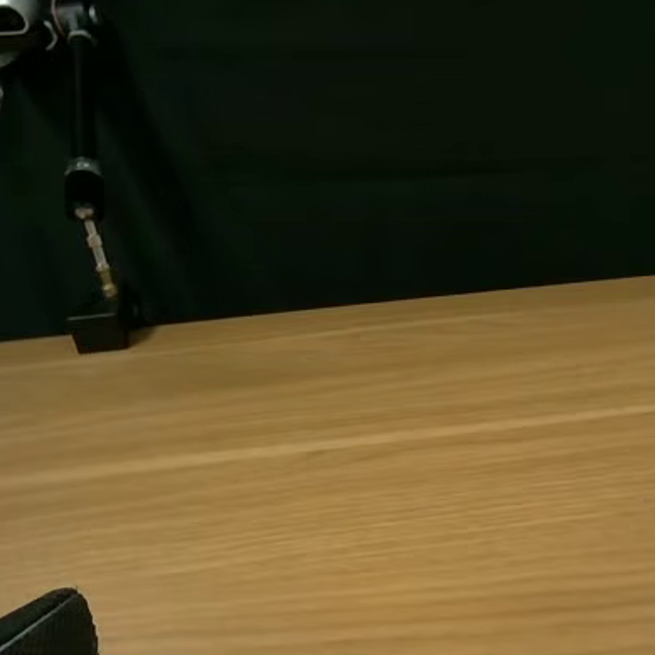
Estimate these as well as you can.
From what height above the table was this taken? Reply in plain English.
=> It's 23.5 centimetres up.
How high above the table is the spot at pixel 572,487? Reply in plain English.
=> Its height is 0.0 centimetres.
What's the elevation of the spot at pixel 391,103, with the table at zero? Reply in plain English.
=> Its height is 16.5 centimetres.
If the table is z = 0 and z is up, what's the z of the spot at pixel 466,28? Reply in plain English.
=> It's 22.5 centimetres up.
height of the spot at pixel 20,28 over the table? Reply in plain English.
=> It's 25.1 centimetres up.
